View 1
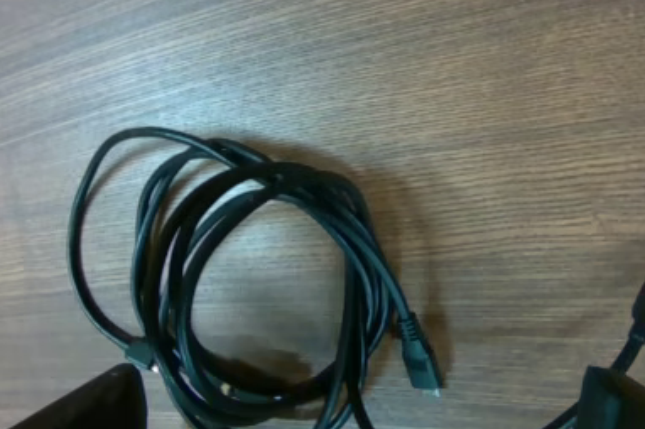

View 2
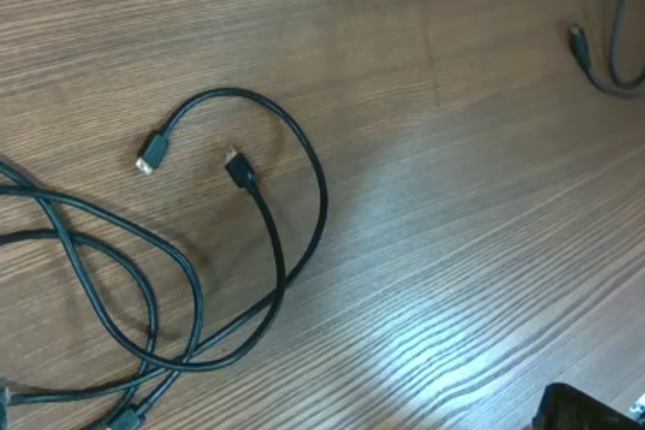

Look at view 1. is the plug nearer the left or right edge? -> right
